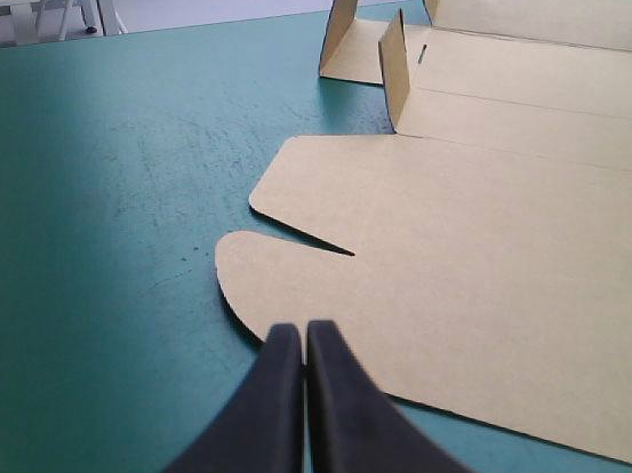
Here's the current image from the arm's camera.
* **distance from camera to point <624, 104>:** 23.3 in
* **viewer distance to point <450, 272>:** 15.7 in
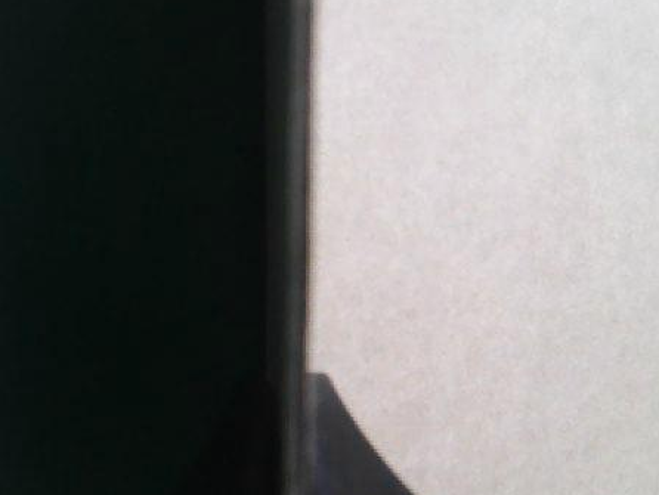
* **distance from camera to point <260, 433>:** 3.8 in
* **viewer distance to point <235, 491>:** 3.2 in
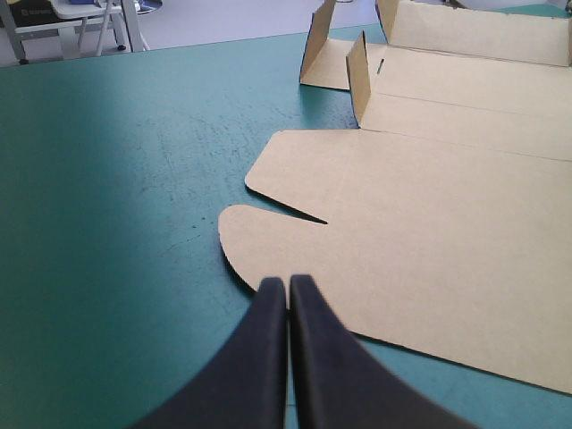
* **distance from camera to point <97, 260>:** 14.6 in
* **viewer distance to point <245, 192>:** 17.4 in
